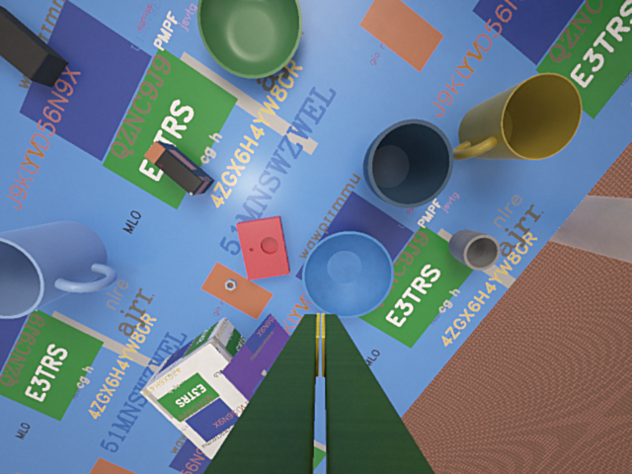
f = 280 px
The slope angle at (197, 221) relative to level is 0 deg.
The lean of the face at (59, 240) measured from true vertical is 0 deg.
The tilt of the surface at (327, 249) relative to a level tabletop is 44 deg.
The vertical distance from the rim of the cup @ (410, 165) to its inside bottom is 7.2 centimeters.
